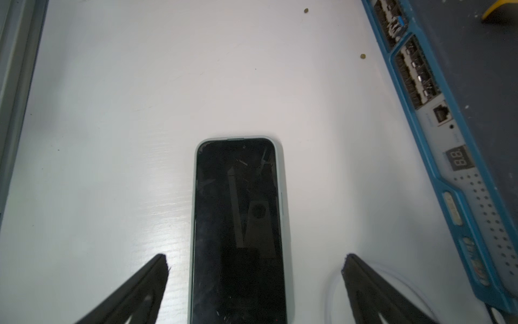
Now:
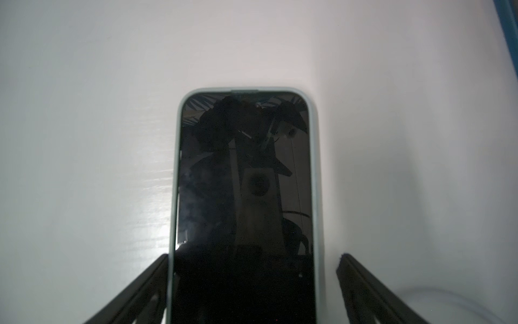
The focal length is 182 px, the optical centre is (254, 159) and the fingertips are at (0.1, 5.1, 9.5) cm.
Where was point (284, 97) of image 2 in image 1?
[260, 142]
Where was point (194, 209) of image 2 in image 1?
[207, 221]
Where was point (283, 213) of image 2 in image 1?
[273, 227]
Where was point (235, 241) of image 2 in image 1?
[238, 245]
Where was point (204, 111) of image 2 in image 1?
[210, 153]
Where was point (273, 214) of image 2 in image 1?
[268, 230]
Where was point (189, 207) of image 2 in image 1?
[203, 220]
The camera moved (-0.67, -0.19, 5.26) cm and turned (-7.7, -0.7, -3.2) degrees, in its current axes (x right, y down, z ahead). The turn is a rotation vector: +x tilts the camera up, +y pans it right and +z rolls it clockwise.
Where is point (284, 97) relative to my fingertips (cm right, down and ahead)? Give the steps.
Same point in image 1: (260, 142)
Lens distortion: small, but non-square pixels can throw off triangulation
Depth by eye ≈ 10.2 cm
Right of the camera ≈ 1.7 cm
Down from the camera ≈ -3.2 cm
Offset = (right, down, depth) - fingertips = (1.7, -3.2, 10.2) - (0.1, 5.1, 9.5) = (1.6, -8.3, 0.7) cm
Between the fingers? no
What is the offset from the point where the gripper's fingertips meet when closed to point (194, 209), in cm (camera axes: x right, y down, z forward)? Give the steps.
Same point in image 1: (207, 221)
Lens distortion: small, but non-square pixels can throw off triangulation
Depth by eye ≈ 9.4 cm
Right of the camera ≈ -3.1 cm
Down from the camera ≈ 2.4 cm
Offset = (right, down, depth) - fingertips = (-3.1, 2.4, 9.4) - (0.1, 5.1, 9.5) = (-3.2, -2.7, -0.1) cm
Between the fingers? no
